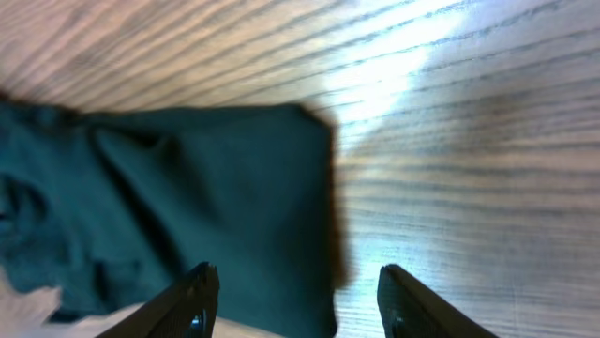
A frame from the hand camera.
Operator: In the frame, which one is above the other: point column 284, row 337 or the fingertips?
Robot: the fingertips
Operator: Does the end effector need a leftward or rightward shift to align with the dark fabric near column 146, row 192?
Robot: left
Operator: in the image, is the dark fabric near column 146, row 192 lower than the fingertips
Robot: no
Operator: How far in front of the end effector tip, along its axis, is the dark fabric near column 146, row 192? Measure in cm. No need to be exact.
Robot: approx. 7 centimeters
